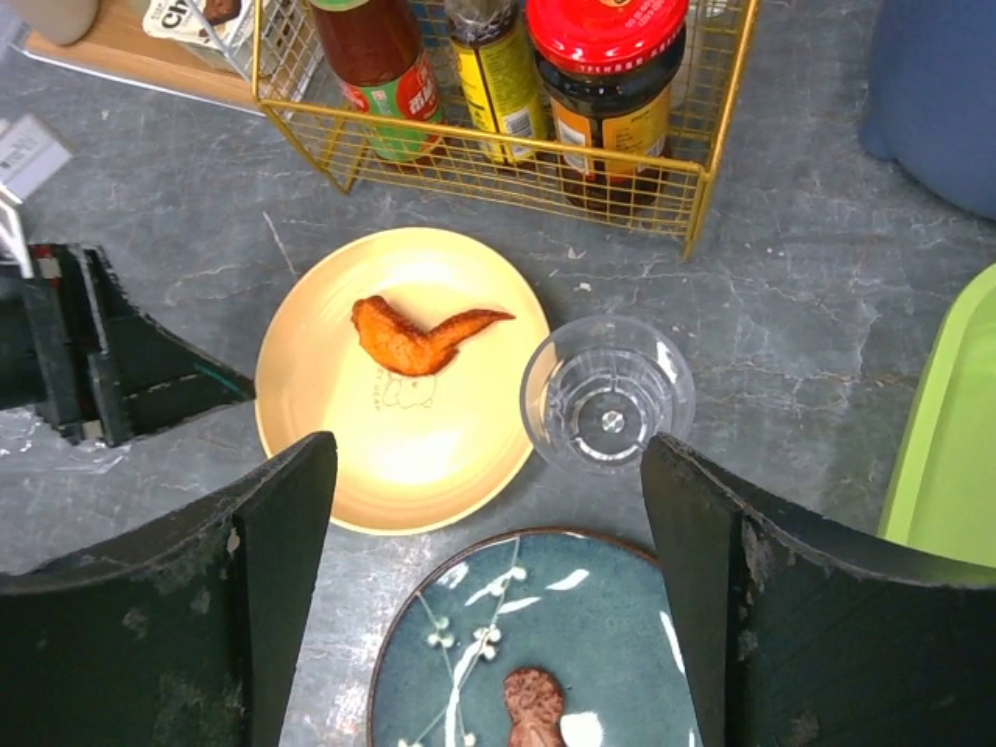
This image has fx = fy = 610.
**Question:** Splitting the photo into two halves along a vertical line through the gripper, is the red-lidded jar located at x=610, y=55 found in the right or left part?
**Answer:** right

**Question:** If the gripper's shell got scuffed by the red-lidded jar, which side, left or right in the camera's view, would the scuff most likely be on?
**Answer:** right

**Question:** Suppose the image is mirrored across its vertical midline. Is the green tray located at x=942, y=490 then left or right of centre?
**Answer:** left

